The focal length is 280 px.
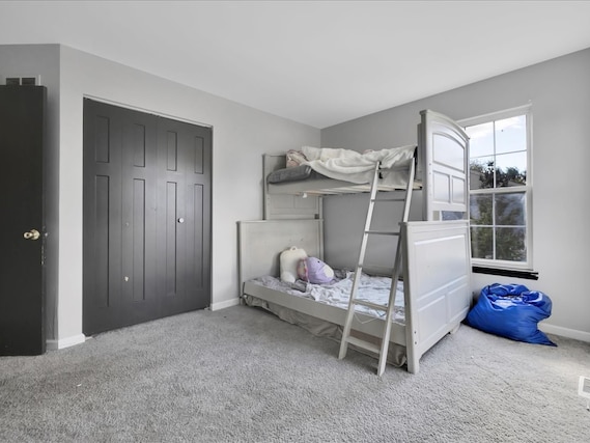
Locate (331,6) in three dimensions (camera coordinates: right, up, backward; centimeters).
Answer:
(24, 144, -189)

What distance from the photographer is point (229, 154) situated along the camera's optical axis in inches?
134

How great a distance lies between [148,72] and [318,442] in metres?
3.26

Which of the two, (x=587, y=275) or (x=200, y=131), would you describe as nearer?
(x=587, y=275)

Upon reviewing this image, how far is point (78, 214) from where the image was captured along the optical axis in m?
2.37

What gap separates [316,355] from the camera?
2.15 meters

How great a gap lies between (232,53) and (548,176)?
2985mm

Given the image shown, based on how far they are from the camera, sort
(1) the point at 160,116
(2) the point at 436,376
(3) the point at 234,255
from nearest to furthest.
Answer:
(2) the point at 436,376
(1) the point at 160,116
(3) the point at 234,255

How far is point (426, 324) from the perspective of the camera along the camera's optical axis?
203 centimetres

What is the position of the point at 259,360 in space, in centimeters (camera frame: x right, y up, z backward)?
(-26, -102, -207)

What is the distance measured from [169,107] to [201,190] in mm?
898

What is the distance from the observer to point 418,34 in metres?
2.16

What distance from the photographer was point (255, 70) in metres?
2.71

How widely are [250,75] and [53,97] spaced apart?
65.6 inches

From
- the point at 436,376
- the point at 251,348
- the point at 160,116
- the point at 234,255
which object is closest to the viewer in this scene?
the point at 436,376

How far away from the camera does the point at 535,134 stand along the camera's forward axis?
2578 millimetres

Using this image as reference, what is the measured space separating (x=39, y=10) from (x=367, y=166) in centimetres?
264

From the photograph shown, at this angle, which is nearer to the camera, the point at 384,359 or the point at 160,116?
the point at 384,359

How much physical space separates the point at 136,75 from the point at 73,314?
2.22 metres

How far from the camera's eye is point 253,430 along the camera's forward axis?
1388 millimetres

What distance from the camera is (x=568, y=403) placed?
5.18 ft

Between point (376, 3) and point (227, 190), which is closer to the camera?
point (376, 3)

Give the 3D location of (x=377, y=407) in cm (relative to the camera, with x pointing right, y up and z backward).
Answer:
(46, -102, -155)
